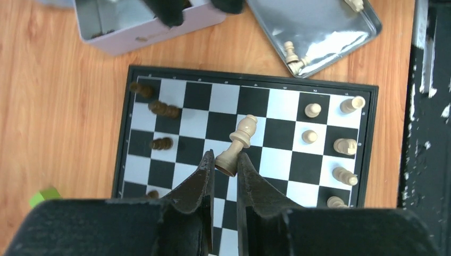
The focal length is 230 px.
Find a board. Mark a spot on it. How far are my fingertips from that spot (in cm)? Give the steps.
Where the fingertips would meet: at (227, 157), depth ≈ 14.9 cm
Board: at (216, 97), depth ≈ 29.2 cm
Ahead = object depth − fingertip depth = 29.2 − 14.9 = 14.3 cm
Right of the fingertips ≈ -1.5 cm
Down from the fingertips ≈ -5.9 cm
Straight-line distance = √(ahead² + right² + down²) = √(14.3² + (-1.5)² + (-5.9)²) = 15.5 cm
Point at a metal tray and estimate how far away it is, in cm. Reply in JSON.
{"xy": [327, 30], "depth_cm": 29.0}
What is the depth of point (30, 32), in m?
0.371
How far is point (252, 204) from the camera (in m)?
0.072
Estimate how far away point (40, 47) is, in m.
0.367
